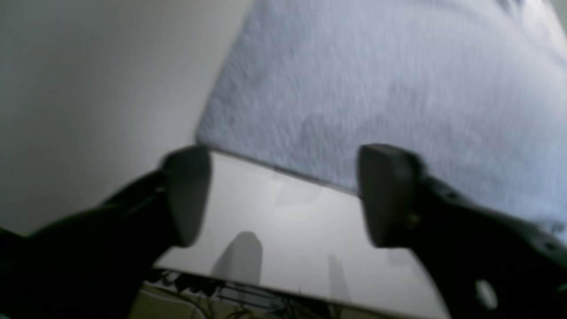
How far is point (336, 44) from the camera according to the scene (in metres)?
0.280

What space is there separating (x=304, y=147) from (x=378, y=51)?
0.171m

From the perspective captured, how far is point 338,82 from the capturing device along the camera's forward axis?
0.262 metres

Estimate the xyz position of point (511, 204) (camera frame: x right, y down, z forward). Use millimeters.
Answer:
(259, 48, 275)

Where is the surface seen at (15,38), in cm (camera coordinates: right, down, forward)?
(-22.6, -10.3, 19.3)

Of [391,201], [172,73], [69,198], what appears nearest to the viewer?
[391,201]

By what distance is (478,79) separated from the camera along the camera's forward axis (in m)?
0.330

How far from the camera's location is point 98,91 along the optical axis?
0.639ft

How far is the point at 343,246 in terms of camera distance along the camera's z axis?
206 millimetres

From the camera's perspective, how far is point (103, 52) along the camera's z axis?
207 mm

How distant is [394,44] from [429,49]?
57 mm

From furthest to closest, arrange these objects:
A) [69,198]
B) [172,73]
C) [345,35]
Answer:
1. [345,35]
2. [172,73]
3. [69,198]

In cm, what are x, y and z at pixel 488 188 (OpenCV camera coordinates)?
(22.7, 3.0, 27.1)

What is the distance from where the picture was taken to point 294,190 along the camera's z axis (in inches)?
8.25

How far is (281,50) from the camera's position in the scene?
0.257 metres

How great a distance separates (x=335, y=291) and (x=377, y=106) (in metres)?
0.190

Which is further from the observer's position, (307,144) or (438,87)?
(438,87)

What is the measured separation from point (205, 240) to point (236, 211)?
31mm

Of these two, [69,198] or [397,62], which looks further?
[397,62]

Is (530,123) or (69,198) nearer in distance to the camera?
(69,198)

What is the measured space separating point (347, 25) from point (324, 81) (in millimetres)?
96

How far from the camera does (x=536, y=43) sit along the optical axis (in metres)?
0.408

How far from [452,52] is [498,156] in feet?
0.514
